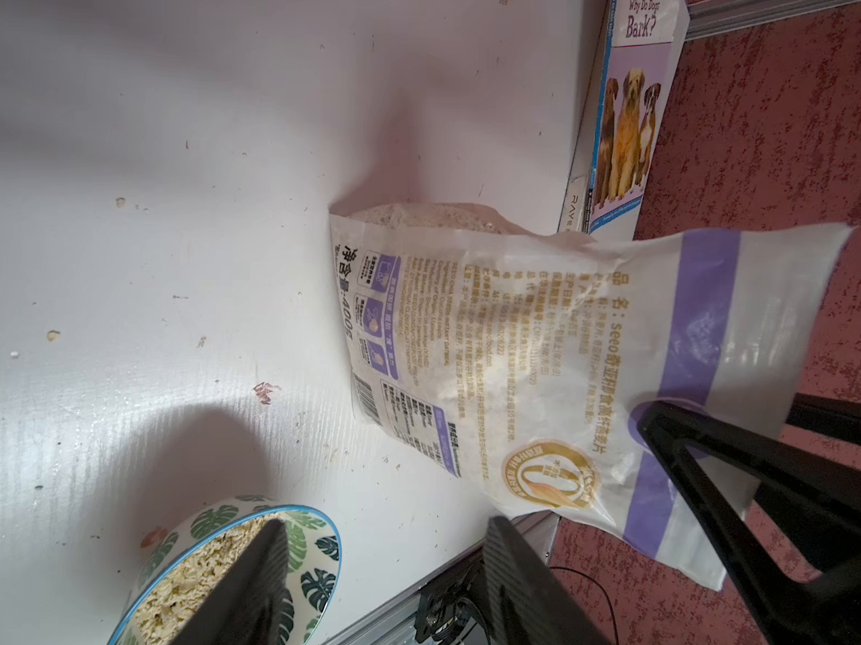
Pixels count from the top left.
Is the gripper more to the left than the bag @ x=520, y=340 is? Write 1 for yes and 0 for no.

1

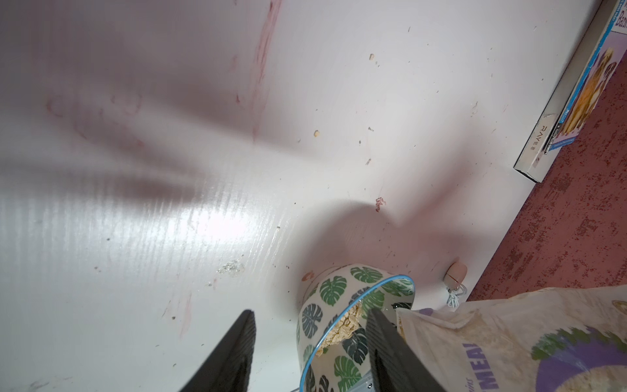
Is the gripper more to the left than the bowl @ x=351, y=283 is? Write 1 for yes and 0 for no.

1

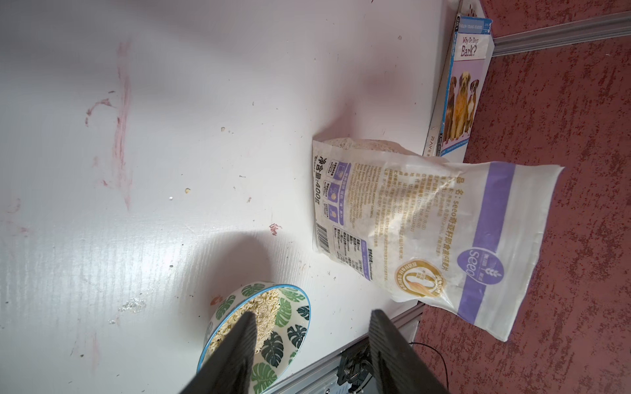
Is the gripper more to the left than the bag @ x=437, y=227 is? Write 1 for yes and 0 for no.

1

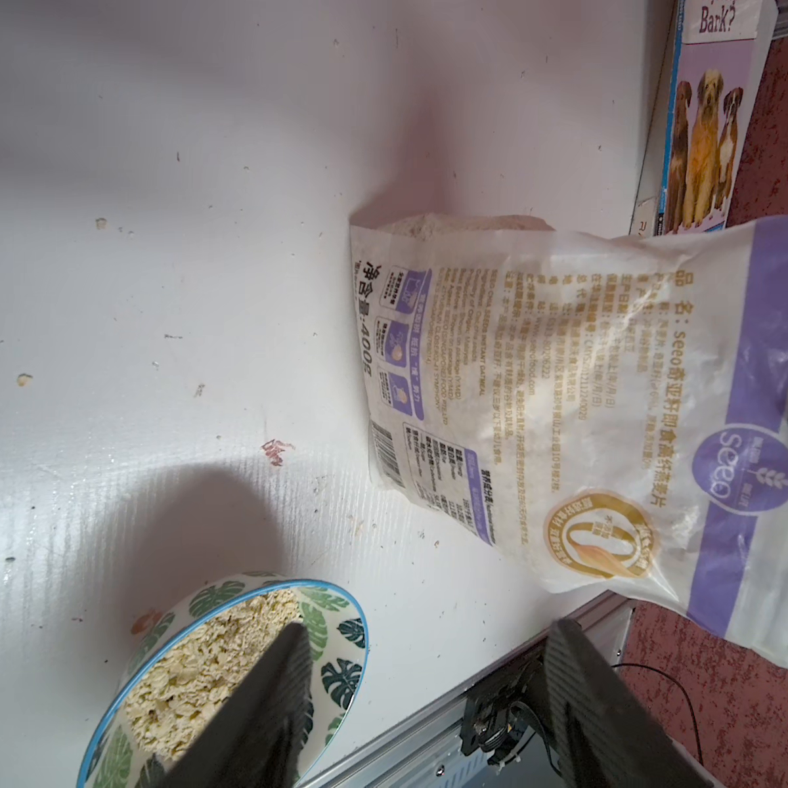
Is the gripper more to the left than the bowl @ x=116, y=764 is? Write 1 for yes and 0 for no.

0

